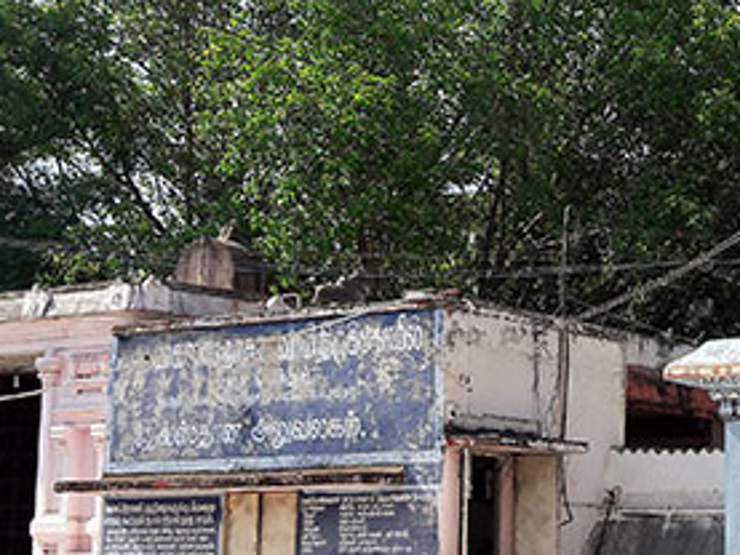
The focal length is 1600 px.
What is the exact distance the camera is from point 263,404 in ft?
54.9

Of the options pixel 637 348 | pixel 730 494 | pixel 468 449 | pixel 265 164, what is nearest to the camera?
pixel 730 494

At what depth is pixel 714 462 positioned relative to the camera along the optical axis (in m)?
16.0

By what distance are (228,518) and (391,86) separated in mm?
9359

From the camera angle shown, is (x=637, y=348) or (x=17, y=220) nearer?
(x=637, y=348)

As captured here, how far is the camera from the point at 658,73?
82.7 feet

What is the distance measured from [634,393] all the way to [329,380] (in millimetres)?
4231

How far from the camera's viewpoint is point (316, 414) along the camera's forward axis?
1622 centimetres

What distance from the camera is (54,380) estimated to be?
62.3ft

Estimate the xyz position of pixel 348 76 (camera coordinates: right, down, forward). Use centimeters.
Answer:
(-29, -304, 2459)

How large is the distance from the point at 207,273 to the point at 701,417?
638 centimetres

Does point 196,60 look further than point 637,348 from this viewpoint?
Yes

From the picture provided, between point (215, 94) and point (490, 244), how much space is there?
197 inches

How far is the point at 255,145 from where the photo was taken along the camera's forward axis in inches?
988

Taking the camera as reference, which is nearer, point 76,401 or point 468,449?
point 468,449

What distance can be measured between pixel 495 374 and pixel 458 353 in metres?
0.60

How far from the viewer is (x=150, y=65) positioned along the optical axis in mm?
30575

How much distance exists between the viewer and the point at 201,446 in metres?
17.1

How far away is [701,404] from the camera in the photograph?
19.6m

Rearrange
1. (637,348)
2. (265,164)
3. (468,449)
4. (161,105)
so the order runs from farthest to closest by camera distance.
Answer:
1. (161,105)
2. (265,164)
3. (637,348)
4. (468,449)

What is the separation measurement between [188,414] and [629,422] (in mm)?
5510

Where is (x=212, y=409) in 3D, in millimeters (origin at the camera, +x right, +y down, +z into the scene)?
(-1610, 1380, 17130)

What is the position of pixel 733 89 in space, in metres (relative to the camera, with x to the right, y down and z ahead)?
(5.89, -3.09, 25.71)
